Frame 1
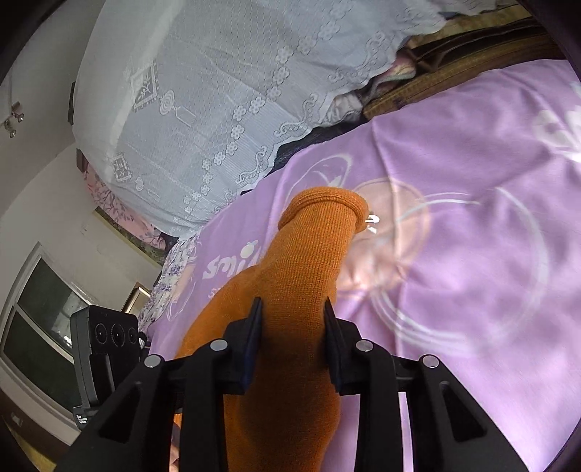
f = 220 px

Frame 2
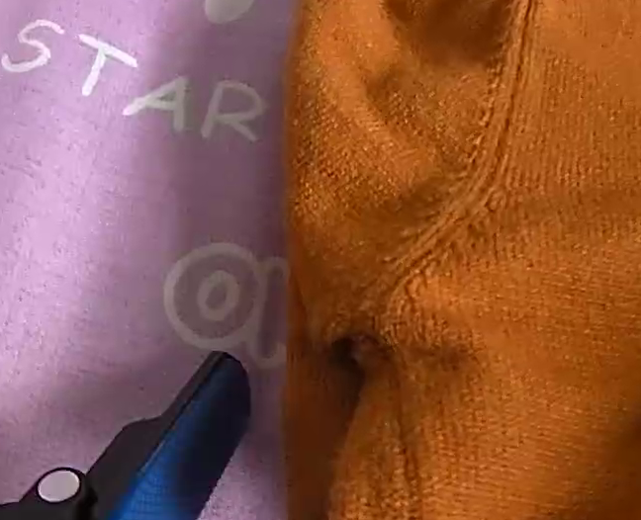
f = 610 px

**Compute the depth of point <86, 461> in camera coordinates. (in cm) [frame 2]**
roughly 11.5 cm

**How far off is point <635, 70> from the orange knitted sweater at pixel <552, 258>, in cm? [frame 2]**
roughly 5.7 cm

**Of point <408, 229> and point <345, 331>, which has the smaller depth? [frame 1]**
point <345, 331>

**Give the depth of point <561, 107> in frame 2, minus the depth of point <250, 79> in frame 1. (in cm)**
-33.6 cm

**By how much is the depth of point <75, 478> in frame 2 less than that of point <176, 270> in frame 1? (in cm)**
78.7 cm

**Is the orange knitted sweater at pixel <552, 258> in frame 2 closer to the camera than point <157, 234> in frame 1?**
yes

